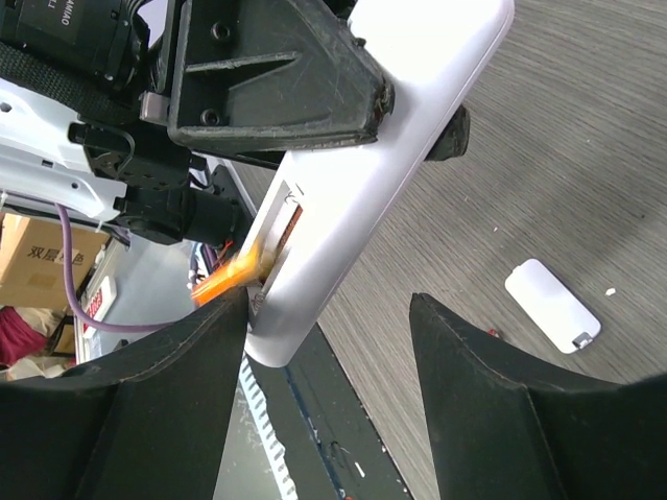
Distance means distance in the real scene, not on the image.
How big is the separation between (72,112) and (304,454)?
31.8cm

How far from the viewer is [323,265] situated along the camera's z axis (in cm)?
12.3

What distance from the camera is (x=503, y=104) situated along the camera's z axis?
11.75 inches

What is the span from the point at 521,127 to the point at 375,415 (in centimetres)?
24.1

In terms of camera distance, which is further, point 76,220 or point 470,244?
point 76,220

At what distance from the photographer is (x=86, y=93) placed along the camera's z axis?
0.674 ft

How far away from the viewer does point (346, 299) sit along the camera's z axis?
0.368 meters

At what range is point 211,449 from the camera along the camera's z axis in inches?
4.22

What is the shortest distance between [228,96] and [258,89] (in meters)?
0.019

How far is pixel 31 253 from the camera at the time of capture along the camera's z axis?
79.5 cm

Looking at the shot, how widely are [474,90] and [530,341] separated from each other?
19.4 cm

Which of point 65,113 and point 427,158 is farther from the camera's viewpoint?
point 65,113

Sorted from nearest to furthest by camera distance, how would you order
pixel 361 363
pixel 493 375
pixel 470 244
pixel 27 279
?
pixel 493 375
pixel 470 244
pixel 361 363
pixel 27 279

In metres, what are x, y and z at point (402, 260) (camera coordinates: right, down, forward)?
(0.056, 0.008, 0.333)

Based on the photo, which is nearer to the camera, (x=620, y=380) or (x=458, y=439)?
(x=458, y=439)

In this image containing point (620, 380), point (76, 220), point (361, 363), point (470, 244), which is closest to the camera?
point (620, 380)

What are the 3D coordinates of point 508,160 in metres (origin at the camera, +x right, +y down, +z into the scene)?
(0.124, -0.064, 0.287)

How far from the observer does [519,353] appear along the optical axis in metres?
0.088

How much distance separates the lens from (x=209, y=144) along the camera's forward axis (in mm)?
134

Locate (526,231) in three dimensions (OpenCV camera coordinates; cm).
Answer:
(12.8, -1.2, 26.9)

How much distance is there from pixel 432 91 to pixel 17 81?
208 millimetres

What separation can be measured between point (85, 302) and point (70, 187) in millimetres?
593

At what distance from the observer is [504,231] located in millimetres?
279
